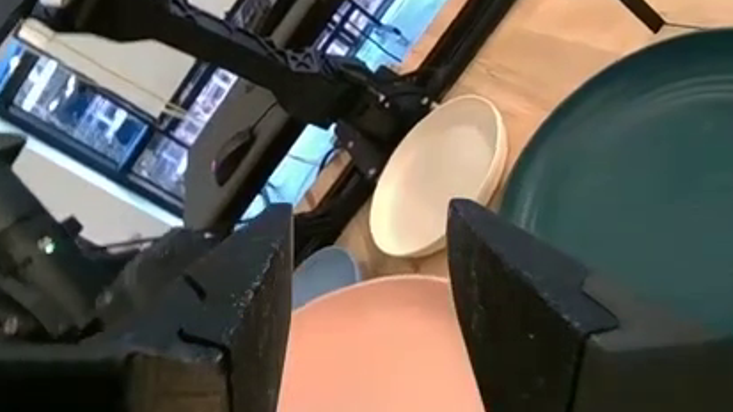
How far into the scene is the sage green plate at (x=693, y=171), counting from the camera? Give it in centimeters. 31.0 centimeters.
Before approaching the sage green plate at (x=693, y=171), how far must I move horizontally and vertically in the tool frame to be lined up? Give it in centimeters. 19.3 centimeters right and 7.6 centimeters down.
